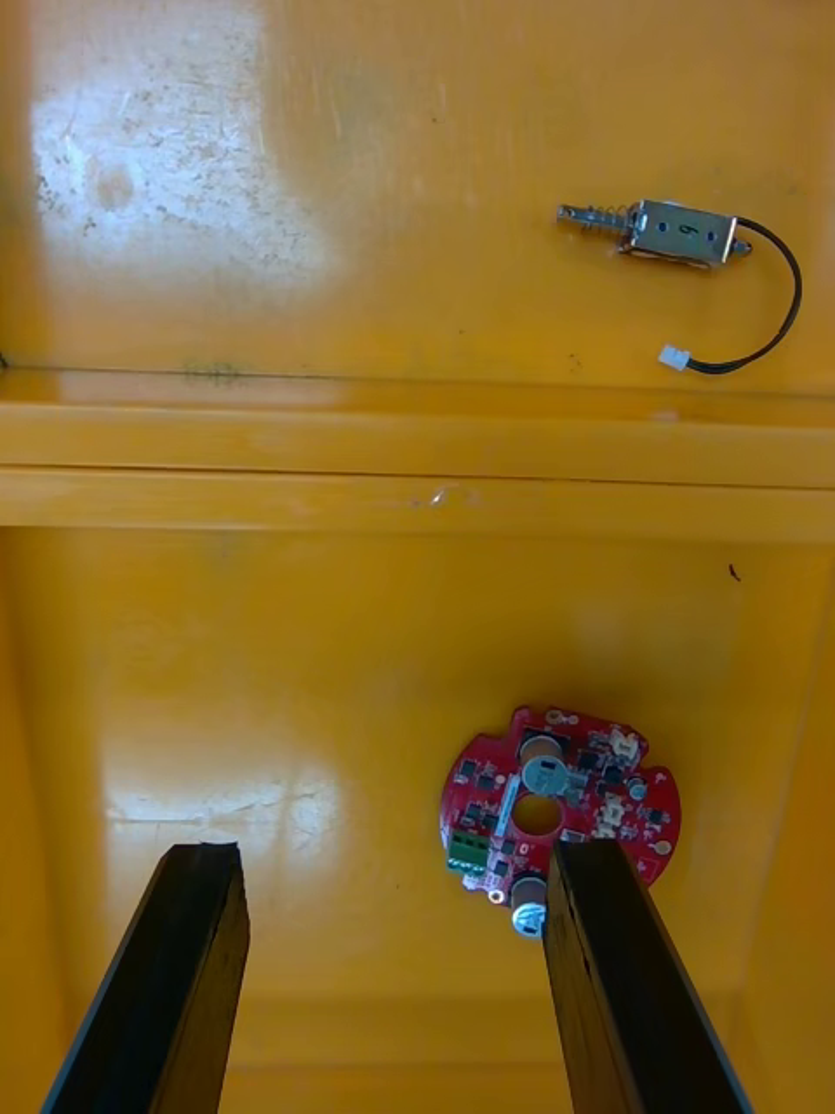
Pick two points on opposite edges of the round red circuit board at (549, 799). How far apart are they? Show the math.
Actual span ~ 9.1 cm
Endpoints: (440, 815), (674, 783)
Span in pixels = sqrt((674 - 440)**2 + (815 - 783)**2) = 236 px
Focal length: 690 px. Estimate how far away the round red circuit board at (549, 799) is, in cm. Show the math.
Distance from the camera = focal length * actual span / span in pixels = 690 * 9.1 / 236 = 26.6 cm
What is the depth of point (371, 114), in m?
0.205
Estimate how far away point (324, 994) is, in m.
0.300
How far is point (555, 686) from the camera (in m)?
0.260
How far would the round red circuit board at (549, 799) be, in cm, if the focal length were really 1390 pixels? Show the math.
Distance from the camera = focal length * actual span / span in pixels = 1390 * 9.1 / 236 = 53.6 cm
